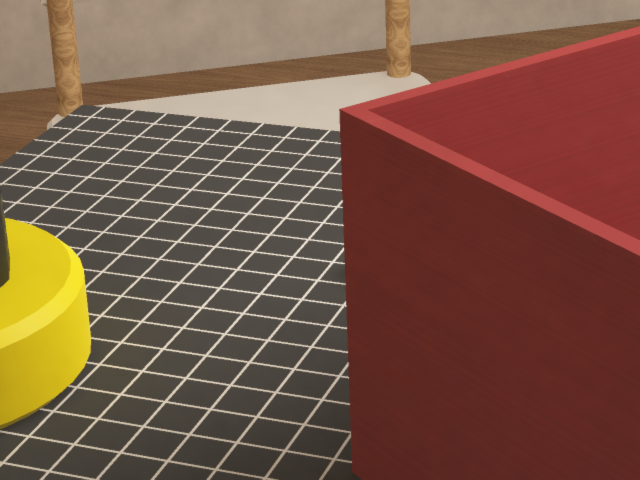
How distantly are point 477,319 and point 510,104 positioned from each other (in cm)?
8.6

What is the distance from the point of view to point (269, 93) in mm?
1969

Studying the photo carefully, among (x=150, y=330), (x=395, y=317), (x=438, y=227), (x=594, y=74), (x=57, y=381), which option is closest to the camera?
(x=438, y=227)

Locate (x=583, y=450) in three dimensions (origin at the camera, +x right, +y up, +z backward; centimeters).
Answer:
(6.6, -5.2, -43.3)

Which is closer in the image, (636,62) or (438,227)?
(438,227)

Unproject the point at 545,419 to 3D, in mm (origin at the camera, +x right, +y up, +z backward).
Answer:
(58, -46, -443)

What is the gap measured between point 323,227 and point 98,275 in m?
0.10

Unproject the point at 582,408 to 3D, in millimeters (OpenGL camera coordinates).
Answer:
(65, -42, -428)

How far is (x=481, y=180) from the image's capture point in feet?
1.44

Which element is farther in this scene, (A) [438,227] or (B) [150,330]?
(B) [150,330]

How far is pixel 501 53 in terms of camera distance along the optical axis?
345.6 cm

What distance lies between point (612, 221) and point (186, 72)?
114.51 inches

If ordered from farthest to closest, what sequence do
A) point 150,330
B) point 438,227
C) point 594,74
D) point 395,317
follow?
point 150,330
point 594,74
point 395,317
point 438,227

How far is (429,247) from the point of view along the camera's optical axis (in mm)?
467

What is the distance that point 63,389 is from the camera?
0.58 meters

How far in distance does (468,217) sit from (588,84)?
0.337 ft

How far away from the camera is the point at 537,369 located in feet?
1.44

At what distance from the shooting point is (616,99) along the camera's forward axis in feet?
1.77

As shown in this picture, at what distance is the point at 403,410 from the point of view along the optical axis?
50.1 centimetres

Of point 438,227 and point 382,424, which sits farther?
point 382,424

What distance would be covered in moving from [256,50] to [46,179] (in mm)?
2711

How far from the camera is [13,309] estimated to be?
57.0 cm

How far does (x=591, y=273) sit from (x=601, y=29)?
322.9 cm
